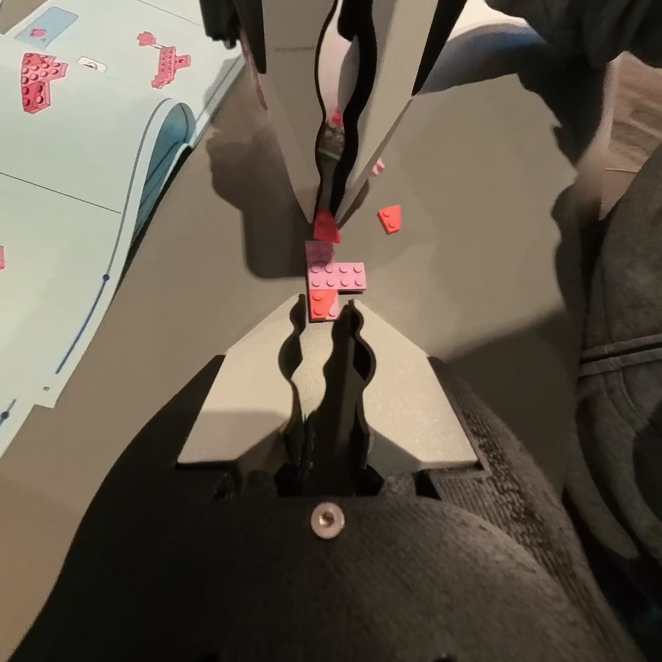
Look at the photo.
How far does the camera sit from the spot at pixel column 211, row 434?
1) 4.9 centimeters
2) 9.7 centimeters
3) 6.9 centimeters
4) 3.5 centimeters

3

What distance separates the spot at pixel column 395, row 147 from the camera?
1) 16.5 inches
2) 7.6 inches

2

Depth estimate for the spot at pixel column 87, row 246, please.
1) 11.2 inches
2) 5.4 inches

2

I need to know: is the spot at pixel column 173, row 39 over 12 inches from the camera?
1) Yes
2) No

2

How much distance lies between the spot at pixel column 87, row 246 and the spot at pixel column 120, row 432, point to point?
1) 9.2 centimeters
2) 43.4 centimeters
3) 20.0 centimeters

1

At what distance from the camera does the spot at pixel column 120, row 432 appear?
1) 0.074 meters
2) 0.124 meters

2

